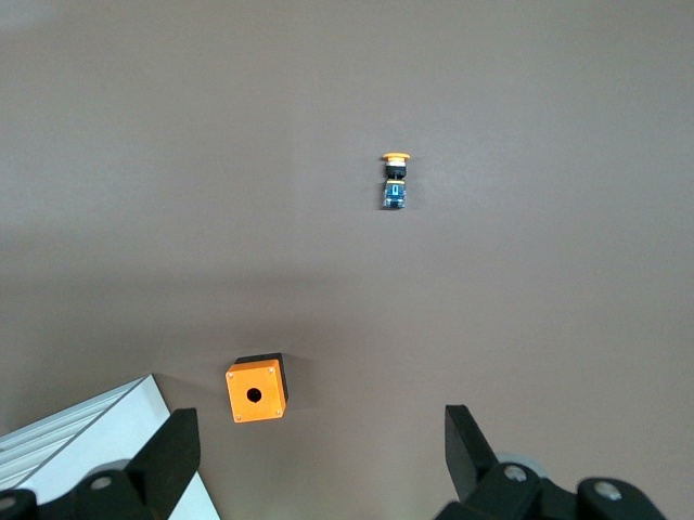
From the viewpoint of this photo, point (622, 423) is 0.67 m away.
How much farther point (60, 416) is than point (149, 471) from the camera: 0.53 m.
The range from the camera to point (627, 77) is 0.60 m.
